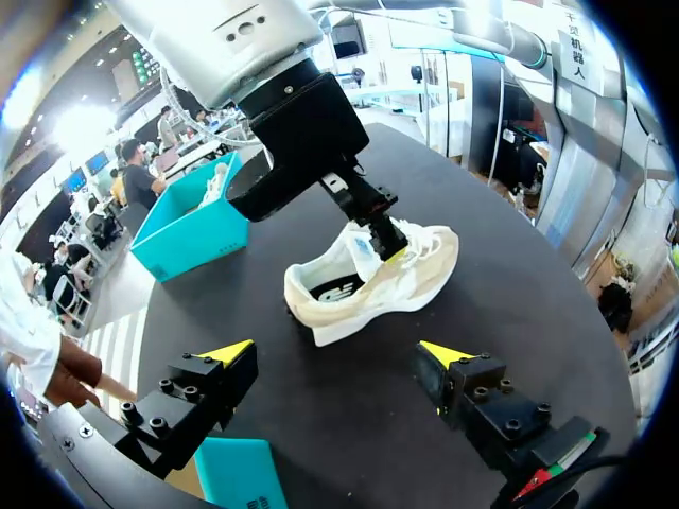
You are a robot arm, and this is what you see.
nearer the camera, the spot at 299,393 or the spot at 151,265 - the spot at 299,393
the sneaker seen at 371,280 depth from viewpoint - 25.7 cm
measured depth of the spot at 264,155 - 15.9 cm
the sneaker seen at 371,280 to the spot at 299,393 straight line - 18.7 cm
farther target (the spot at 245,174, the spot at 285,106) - the spot at 245,174
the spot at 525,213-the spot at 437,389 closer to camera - the spot at 437,389
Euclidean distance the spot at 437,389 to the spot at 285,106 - 16.5 cm
